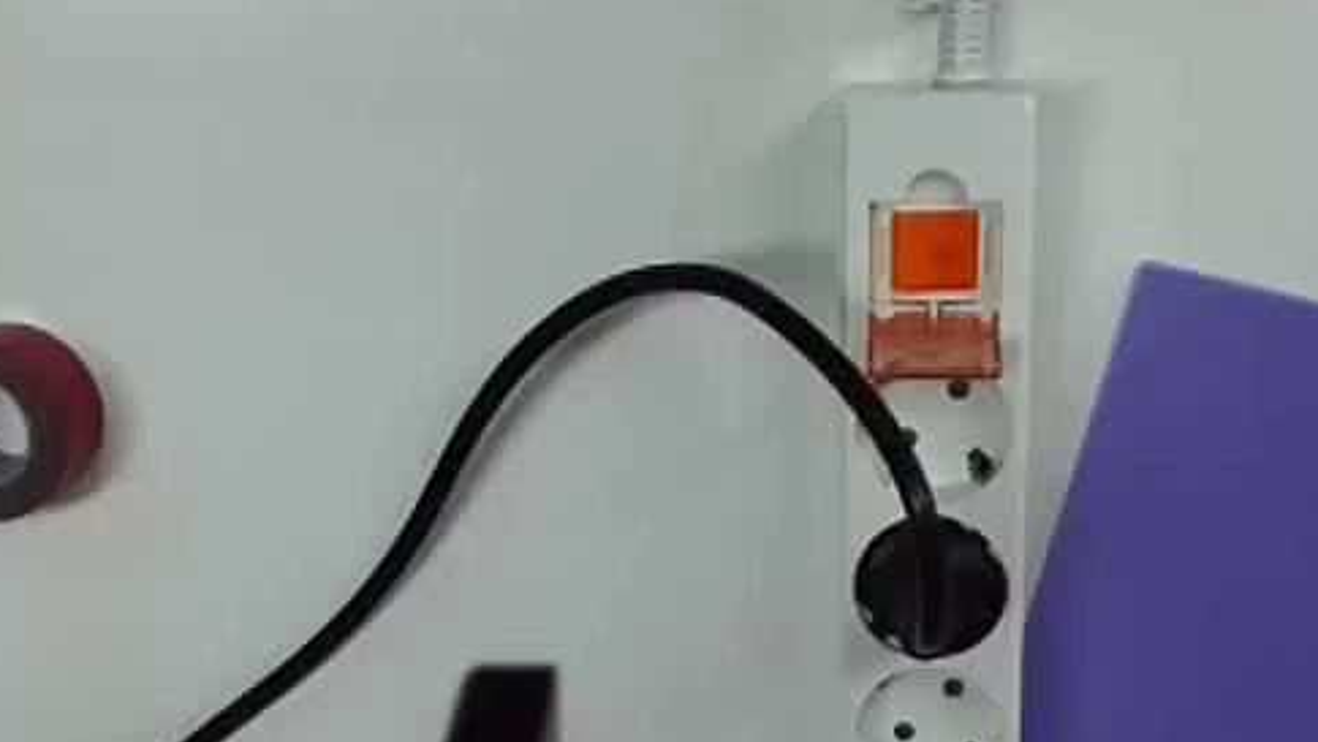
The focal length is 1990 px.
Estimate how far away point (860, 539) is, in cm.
52.9
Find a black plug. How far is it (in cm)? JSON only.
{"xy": [930, 585], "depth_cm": 46.0}
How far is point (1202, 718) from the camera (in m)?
0.567
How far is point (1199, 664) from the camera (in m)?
0.562
